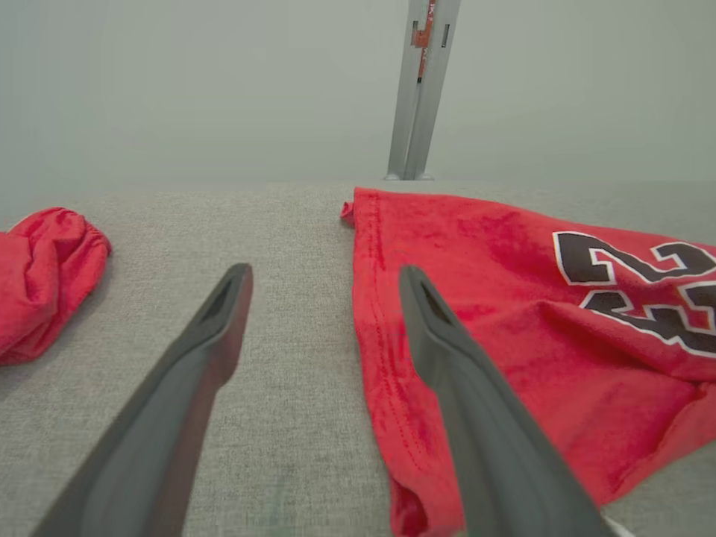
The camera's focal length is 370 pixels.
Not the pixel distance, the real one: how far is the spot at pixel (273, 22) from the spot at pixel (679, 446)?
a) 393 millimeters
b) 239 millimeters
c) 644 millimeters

c) 644 millimeters

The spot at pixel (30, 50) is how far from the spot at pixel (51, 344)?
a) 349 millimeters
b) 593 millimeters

b) 593 millimeters

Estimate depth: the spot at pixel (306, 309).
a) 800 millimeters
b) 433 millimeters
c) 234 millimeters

c) 234 millimeters

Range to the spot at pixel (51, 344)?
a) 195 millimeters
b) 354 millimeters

a) 195 millimeters

